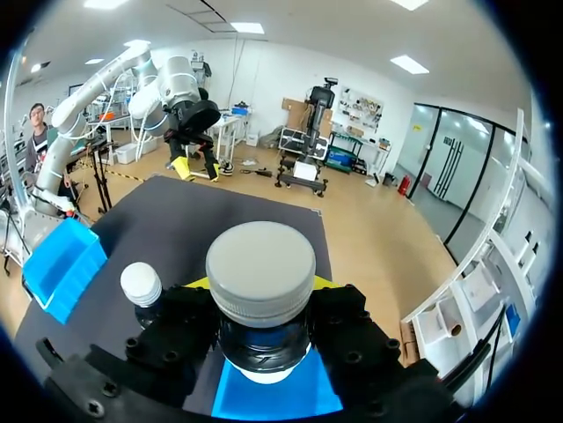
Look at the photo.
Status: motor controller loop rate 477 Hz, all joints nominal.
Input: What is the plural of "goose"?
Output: Geese
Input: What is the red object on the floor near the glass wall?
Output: A fire extinguisher
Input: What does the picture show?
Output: A gripper holds a dark bottle with a pale cap over a dark table with blue bins, in a lab with a white robot arm and a person in the background.
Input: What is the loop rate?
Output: The loop rate is 477 Hz.
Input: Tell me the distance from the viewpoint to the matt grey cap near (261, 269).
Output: Depth: 0.06 meters.
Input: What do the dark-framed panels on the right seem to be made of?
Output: Glass
